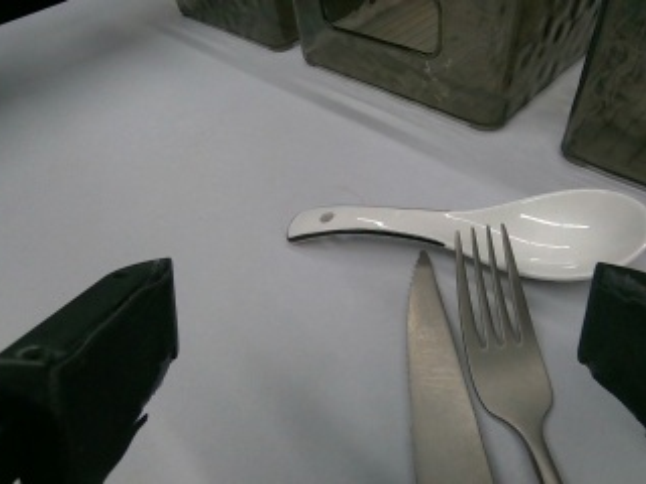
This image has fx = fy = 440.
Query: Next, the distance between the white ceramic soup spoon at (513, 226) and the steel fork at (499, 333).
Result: approx. 4.4 centimeters
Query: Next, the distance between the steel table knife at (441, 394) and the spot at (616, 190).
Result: approx. 11.9 centimeters
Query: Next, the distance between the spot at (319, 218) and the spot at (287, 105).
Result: approx. 11.1 centimeters
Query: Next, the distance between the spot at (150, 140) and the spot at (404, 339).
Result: approx. 20.0 centimeters
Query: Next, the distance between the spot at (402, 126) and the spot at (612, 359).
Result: approx. 17.7 centimeters
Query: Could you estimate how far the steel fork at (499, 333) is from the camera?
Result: approx. 14.8 centimeters
